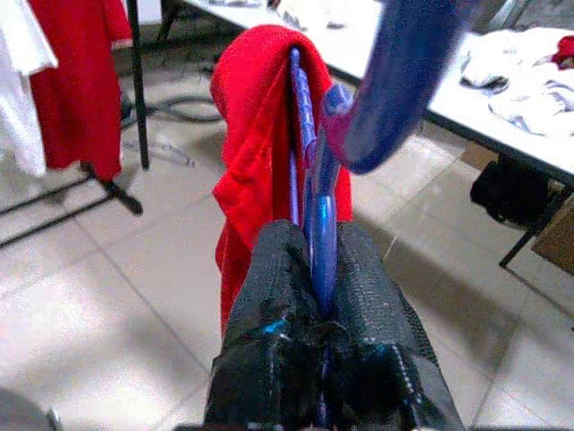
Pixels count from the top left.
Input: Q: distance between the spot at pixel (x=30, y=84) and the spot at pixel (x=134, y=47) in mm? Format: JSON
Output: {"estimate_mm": 306}
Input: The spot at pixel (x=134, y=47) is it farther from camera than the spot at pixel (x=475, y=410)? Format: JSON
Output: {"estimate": true}
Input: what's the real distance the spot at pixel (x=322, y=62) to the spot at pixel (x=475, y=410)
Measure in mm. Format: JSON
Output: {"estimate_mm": 1059}
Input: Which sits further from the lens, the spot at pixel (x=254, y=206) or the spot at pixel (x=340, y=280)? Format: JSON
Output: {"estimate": "spot at pixel (x=254, y=206)"}
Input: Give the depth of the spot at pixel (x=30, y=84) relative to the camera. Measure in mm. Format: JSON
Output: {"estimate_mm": 922}
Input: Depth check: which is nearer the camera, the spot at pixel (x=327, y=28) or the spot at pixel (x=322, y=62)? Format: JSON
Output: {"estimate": "spot at pixel (x=322, y=62)"}
